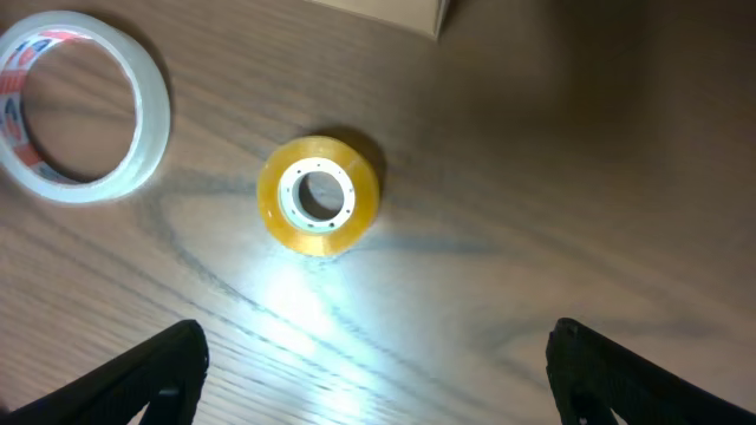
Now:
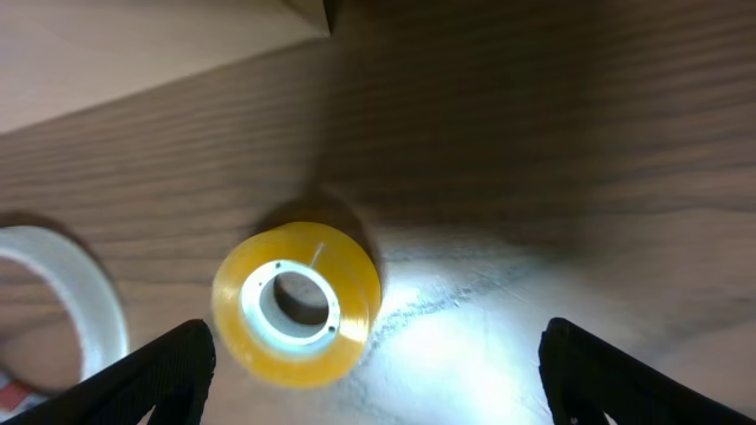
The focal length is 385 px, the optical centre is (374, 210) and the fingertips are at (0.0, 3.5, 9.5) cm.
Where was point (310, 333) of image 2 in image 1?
[314, 220]
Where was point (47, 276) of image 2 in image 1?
[132, 82]
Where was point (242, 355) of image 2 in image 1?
[266, 211]
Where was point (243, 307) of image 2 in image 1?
[281, 182]
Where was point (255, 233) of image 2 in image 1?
[311, 134]
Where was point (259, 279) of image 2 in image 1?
[300, 168]
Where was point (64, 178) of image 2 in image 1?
[179, 17]
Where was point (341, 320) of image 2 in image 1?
[344, 224]
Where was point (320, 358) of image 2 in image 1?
[317, 238]
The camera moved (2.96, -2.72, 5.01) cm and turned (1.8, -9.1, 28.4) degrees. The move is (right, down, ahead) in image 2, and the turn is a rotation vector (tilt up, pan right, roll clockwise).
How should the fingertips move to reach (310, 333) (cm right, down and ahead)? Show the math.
Match in image 1: (314, 220)
Lens distortion: small
Without the rotation = (314, 220) rotated by (-1.8, 9.1, -28.4) degrees = (388, 244)
Disparity in y = 244 - 333 = -89 px
Pixels from centre = 244 - 210 = 34 px
Depth = (focal length * move down - pixels from centre * move ahead) / disparity = (385 * (-2.72) - 34 * 5.01) / (-89) = (-1047.2 - 170.34) / (-89) = -1217.54 / (-89) = 13.7 cm
Right of the camera = (x - centre x) * depth / focal length = (310 - 374) * 13.7 / 385 = -2.3 cm
Down from the camera = (y - centre y) * depth / focal length = (333 - 210) * 13.7 / 385 = 4.4 cm
From the fingertips = (right, down, depth) - fingertips = (-2.3, 4.4, 13.7) - (0.0, 3.5, 9.5) = (-2.3, 0.9, 4.2) cm
Between the fingers? no
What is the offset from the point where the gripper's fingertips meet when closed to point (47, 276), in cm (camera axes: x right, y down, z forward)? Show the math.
Match in image 1: (132, 82)
Lens distortion: small
Without the rotation = (132, 82) rotated by (-1.8, 9.1, -28.4) degrees = (184, 209)
Disparity in x = 184 - 47 = 137 px
Pixels from centre = 184 - 374 = -190 px
Depth = (focal length * move right - pixels from centre * move ahead) / disparity = (385 * 2.96 - (-190) * 5.01) / 137 = (1139.6 - (-951.9)) / 137 = 2091.5 / 137 = 15.3 cm
Right of the camera ~ -13.2 cm
Down from the camera ~ 2.7 cm
From the fingertips = (right, down, depth) - fingertips = (-13.2, 2.7, 15.3) - (0.0, 3.5, 9.5) = (-13.2, -0.8, 5.8) cm
Between the fingers? no
